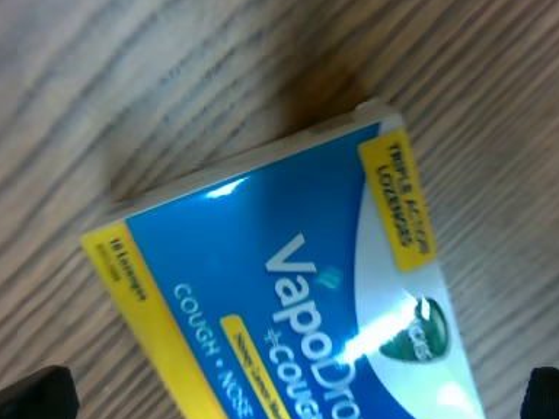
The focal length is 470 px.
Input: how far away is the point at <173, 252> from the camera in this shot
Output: 0.115 m
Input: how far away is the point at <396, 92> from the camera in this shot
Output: 0.133 m
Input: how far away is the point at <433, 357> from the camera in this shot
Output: 0.126 m
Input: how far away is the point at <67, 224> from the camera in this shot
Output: 0.141 m
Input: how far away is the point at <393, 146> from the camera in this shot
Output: 0.108 m
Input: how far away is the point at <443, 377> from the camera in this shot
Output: 0.129 m
